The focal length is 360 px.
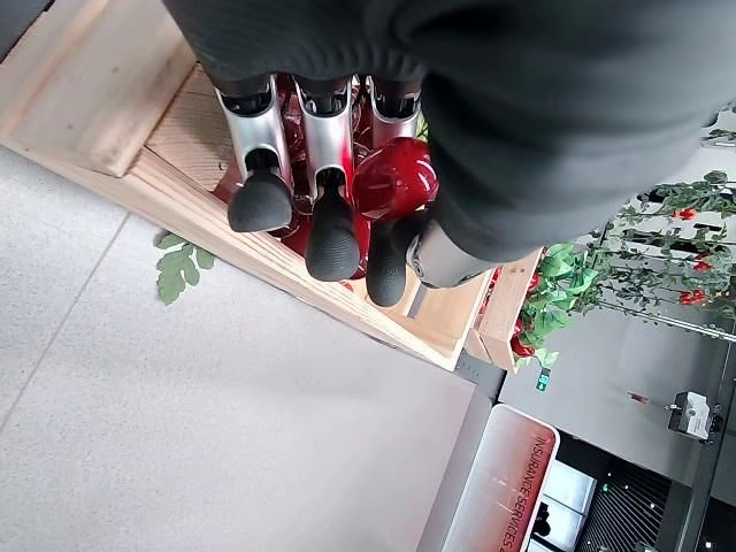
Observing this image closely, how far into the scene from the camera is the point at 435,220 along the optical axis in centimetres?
9.2

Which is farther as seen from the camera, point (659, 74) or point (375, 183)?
point (375, 183)

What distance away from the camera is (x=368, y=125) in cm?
17.3

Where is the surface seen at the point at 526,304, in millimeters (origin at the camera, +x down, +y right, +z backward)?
(19, 343, -816)

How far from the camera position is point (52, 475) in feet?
2.08

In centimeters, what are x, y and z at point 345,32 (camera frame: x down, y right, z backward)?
(-4.4, -0.5, -6.0)

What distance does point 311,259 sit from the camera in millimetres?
108

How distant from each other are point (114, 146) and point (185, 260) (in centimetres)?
73.7

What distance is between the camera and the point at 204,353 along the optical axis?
844 millimetres

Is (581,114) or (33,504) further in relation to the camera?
(33,504)

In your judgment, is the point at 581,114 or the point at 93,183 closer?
the point at 581,114

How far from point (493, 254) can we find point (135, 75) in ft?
0.39

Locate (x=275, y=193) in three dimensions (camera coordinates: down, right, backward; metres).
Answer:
(-0.030, -0.029, -0.104)

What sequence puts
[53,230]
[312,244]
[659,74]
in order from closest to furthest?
1. [659,74]
2. [312,244]
3. [53,230]

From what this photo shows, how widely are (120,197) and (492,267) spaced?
145 mm

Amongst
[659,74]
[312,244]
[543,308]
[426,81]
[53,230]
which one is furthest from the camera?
[543,308]

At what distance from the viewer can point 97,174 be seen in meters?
0.11

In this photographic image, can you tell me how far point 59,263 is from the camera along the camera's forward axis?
1.889 feet

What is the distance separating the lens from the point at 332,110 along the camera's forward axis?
0.11 meters

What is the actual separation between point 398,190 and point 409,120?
0.087ft

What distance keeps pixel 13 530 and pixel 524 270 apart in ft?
3.32

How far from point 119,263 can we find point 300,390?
66.1cm

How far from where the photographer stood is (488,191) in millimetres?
66
